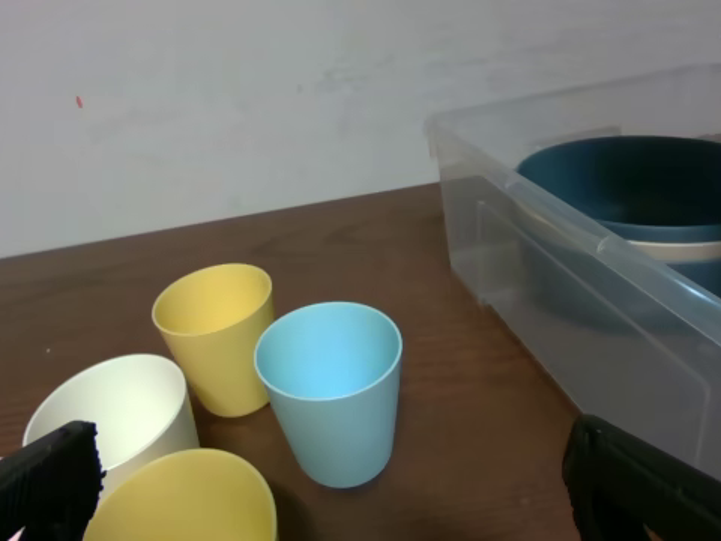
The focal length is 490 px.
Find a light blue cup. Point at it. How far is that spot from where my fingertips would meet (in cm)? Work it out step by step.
Where the fingertips would meet: pixel (317, 444), depth ≈ 9.5 cm
Light blue cup: pixel (331, 382), depth ≈ 30.3 cm
Ahead = object depth - fingertip depth = 30.3 - 9.5 = 20.8 cm
Right of the fingertips ≈ 0.7 cm
Down from the fingertips ≈ 3.5 cm
Straight-line distance = √(ahead² + right² + down²) = √(20.8² + 0.7² + 3.5²) = 21.1 cm
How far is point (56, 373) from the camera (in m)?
0.401
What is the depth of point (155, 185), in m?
0.590
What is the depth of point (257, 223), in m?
0.596
